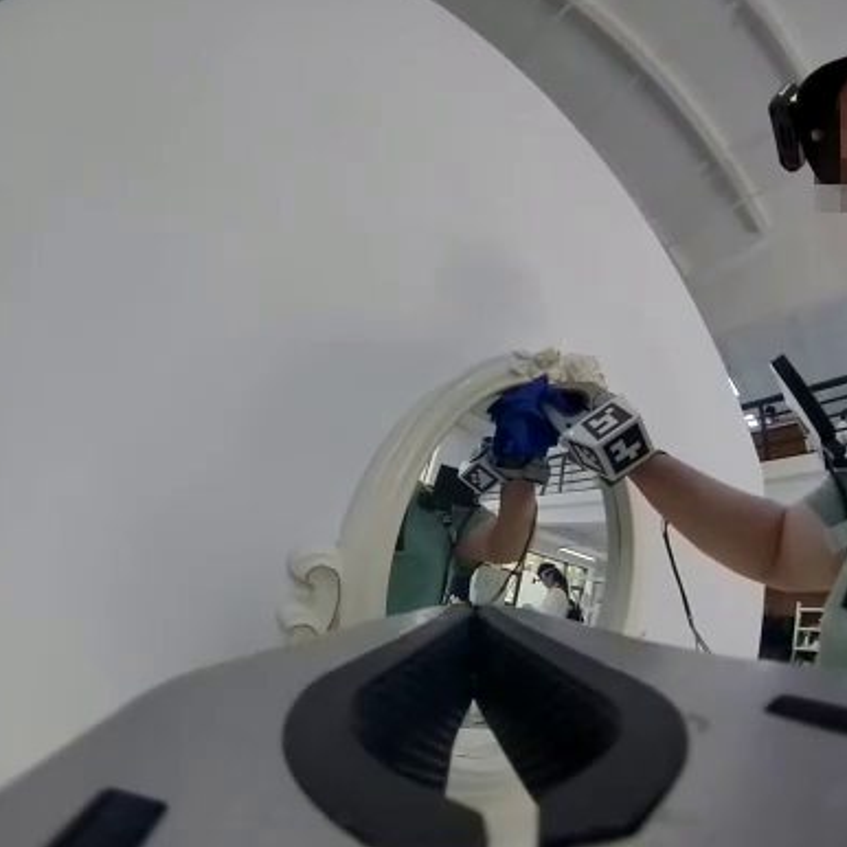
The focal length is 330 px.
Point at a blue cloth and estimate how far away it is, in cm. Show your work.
Location: (525, 433)
Opposite edges: (496, 458), (552, 388)
Apparent size = √((552 − 496)² + (458 − 388)²) = 90 px
True size ≈ 14.1 cm
Distance from the camera = focal length × true size / apparent size = 330 × 14.1 / 90 = 51.7 cm
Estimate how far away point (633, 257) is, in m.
1.01
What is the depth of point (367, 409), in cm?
38.0
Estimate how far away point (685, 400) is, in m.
0.95
